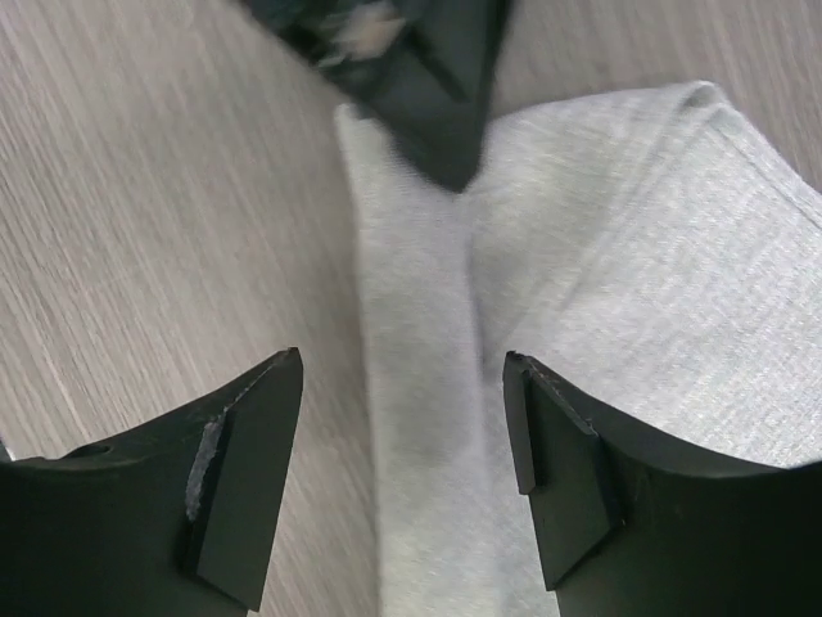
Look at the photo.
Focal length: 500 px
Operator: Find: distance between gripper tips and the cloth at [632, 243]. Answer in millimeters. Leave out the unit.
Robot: 122
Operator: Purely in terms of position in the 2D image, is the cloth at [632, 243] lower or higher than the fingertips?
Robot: higher
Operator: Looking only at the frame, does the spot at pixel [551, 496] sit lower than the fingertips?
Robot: yes
